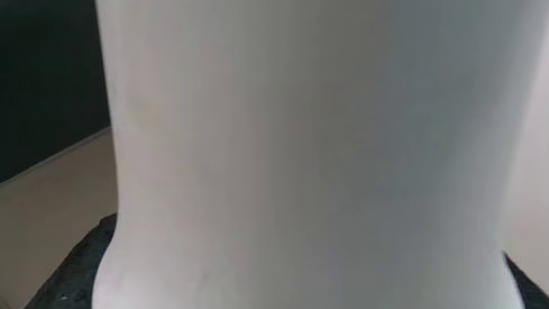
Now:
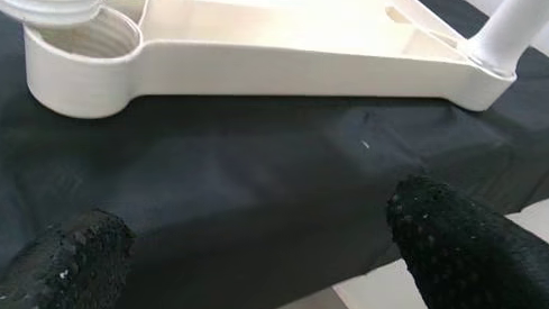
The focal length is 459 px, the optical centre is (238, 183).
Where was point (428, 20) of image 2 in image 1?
out of view
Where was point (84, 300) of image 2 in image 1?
on the gripper
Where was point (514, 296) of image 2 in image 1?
on the gripper
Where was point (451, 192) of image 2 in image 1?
on the gripper
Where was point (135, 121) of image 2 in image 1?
out of view
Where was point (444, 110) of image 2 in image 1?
out of view
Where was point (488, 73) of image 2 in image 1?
out of view
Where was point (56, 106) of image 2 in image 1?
out of view
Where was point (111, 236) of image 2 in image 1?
on the gripper
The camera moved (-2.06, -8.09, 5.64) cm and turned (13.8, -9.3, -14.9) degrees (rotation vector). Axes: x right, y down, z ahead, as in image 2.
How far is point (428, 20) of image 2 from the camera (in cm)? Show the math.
In image 1: out of view, so can't triangulate
Depth by eye ≈ 45.7 cm
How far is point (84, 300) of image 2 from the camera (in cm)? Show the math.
In image 1: it moves with the camera, so can't triangulate
Depth by eye ≈ 7.6 cm
